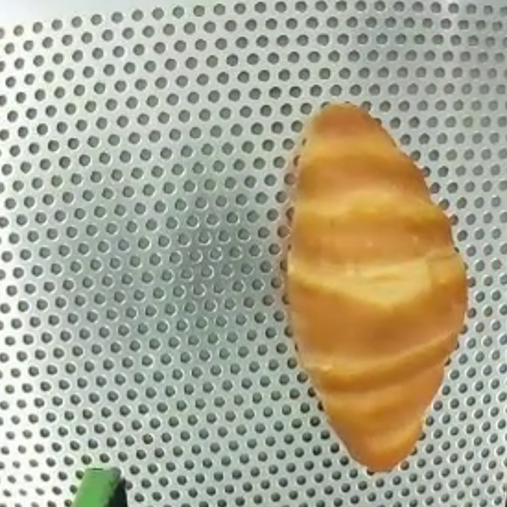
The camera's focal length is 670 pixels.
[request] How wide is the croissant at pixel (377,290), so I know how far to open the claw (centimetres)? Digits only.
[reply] 6.8
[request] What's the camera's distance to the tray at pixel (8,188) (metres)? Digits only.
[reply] 0.247
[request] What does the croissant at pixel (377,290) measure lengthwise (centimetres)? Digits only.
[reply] 13.1
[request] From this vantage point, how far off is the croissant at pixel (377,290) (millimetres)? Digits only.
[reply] 229
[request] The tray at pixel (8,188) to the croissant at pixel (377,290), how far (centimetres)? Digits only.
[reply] 15.1
